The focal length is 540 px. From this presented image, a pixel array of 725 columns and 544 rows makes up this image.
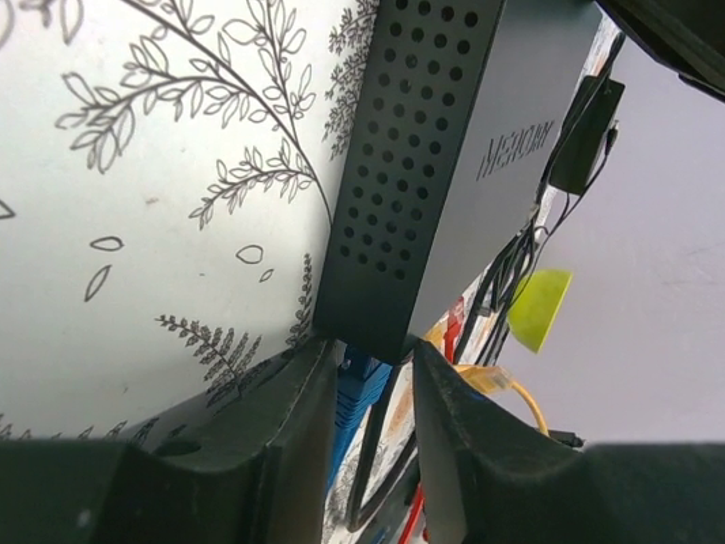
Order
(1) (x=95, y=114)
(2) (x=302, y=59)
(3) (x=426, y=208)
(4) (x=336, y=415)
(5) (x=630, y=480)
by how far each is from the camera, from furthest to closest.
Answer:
(4) (x=336, y=415), (3) (x=426, y=208), (2) (x=302, y=59), (1) (x=95, y=114), (5) (x=630, y=480)

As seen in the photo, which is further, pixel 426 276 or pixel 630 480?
pixel 426 276

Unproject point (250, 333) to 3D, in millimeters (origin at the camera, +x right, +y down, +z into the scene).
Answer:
(-23, 13, 113)

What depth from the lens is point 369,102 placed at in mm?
114

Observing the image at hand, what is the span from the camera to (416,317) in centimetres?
13.2

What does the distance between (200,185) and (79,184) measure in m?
0.02

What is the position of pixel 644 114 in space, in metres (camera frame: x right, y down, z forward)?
(0.355, -0.198, 0.662)

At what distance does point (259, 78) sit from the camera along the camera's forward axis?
0.08 m

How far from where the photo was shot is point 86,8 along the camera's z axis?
0.184 ft

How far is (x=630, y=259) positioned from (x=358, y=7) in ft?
2.31

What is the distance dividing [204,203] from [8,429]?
4.0 centimetres

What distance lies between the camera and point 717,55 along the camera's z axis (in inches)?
5.97

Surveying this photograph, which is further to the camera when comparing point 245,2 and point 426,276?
point 426,276

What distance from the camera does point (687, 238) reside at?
0.67 meters

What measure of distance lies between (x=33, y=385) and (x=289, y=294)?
2.37 inches

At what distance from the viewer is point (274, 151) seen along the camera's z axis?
9.6cm

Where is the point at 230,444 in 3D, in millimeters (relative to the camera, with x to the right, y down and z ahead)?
(-19, 24, 75)

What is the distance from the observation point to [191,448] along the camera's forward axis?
73 millimetres

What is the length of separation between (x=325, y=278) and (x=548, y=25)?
85mm

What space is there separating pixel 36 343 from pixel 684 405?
830 millimetres

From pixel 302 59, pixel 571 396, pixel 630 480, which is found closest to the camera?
pixel 630 480

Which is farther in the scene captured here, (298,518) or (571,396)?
(571,396)

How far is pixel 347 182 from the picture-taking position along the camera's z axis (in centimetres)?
12.2
